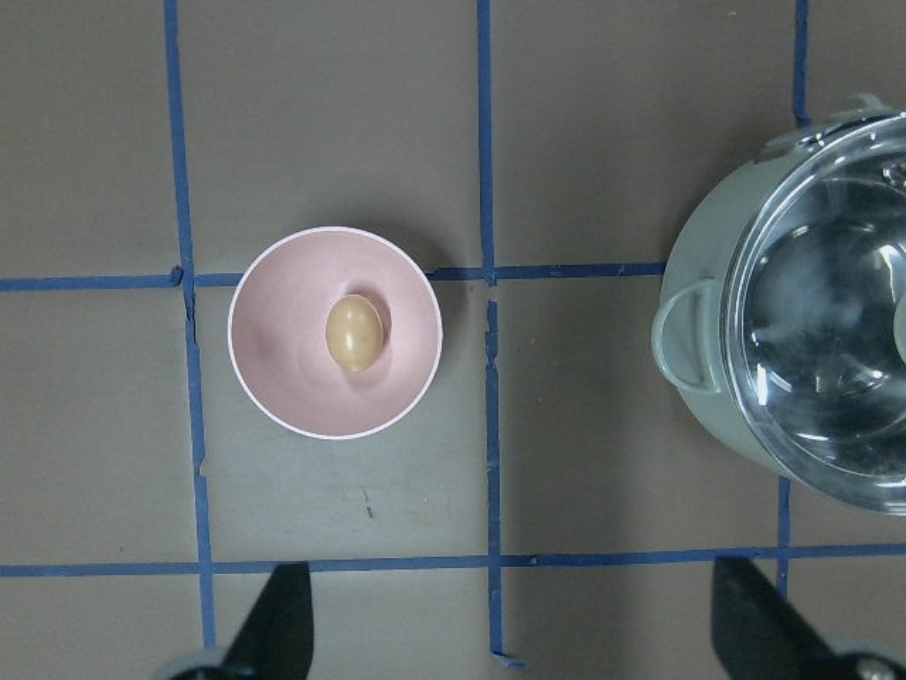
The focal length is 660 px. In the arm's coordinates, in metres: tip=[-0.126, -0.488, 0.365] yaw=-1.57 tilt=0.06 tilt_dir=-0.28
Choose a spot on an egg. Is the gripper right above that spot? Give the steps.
Egg: at (354, 332)
Spot straight below the gripper: (468, 390)
Offset right in the image ~ -0.084 m
Offset up in the image ~ 0.051 m
Image right, in the arm's axes = (cos(yaw), sin(yaw)) = (cos(-1.57), sin(-1.57)) = (0.001, -1.000)
Image up, in the arm's axes = (-sin(yaw), cos(yaw)) = (1.000, 0.001)
Move = offset right * image right + offset up * image up = -0.084 * (0.001, -1.000) + 0.051 * (1.000, 0.001) = (0.051, 0.084) m
New position = tip + move = (-0.126, -0.488) + (0.051, 0.084) = (-0.075, -0.404) m
Distance to move = sqrt(0.051**2 + 0.084**2) = 0.098 m
Lined up (within 0.02 m)? 0.098 >= 0.02, so no
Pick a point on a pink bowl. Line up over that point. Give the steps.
Pink bowl: at (297, 279)
Spot straight below the gripper: (468, 390)
Offset right in the image ~ -0.128 m
Offset up in the image ~ 0.092 m
Image right, in the arm's axes = (cos(yaw), sin(yaw)) = (cos(-1.57), sin(-1.57)) = (0.001, -1.000)
Image up, in the arm's axes = (-sin(yaw), cos(yaw)) = (1.000, 0.001)
Move = offset right * image right + offset up * image up = -0.128 * (0.001, -1.000) + 0.092 * (1.000, 0.001) = (0.092, 0.128) m
New position = tip + move = (-0.126, -0.488) + (0.092, 0.128) = (-0.034, -0.360) m
Distance to move = sqrt(0.092**2 + 0.128**2) = 0.158 m
Already lined up (within 0.02 m)? 0.158 >= 0.02, so no
